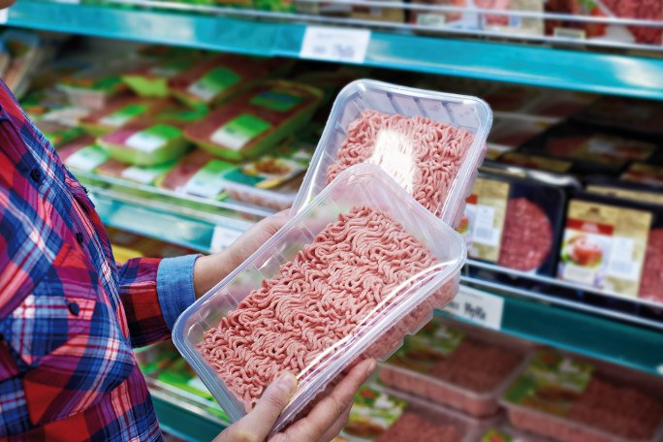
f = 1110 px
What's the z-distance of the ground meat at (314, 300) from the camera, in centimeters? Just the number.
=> 86.5
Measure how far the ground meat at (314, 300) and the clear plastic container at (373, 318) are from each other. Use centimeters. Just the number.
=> 5.6
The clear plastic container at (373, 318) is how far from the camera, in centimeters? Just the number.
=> 83.2
